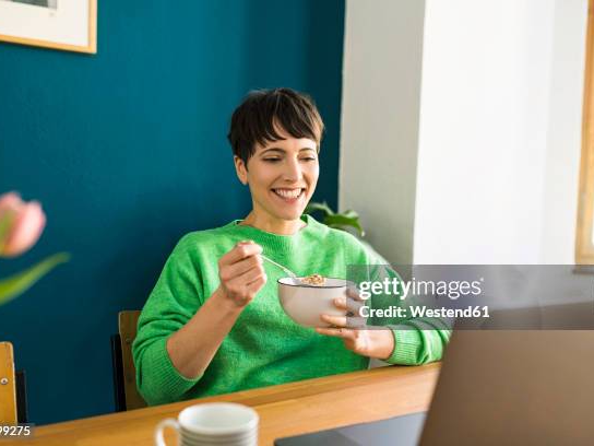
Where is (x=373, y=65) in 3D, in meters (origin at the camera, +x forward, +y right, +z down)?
(2.15, 0.28, -0.57)

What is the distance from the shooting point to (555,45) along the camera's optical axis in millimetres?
2422

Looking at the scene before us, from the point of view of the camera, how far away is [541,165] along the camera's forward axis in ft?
7.94

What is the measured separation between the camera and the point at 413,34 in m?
2.03

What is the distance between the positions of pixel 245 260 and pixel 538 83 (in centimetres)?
184

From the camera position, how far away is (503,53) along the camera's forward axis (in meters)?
2.24

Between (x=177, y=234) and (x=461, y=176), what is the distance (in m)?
1.02

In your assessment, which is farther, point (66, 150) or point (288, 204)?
point (66, 150)

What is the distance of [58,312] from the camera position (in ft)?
5.55

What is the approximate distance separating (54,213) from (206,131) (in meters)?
0.54

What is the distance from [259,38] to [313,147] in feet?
2.63

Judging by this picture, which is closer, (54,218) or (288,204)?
(288,204)

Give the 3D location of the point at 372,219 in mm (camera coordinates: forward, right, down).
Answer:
(2171, 275, -14)

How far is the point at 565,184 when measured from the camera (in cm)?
248

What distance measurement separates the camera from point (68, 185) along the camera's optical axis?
169 centimetres

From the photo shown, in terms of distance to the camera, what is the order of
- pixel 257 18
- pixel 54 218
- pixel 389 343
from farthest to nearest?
pixel 257 18 → pixel 54 218 → pixel 389 343

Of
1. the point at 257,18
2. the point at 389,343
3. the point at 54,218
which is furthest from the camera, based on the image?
the point at 257,18

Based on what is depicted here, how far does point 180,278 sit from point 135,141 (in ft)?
2.33

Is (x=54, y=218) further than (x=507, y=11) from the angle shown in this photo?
No

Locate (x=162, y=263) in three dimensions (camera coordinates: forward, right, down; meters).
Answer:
(1.86, -0.42, 0.13)

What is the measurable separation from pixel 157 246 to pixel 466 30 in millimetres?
1304

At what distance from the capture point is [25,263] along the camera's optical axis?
5.34ft

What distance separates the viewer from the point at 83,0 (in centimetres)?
167
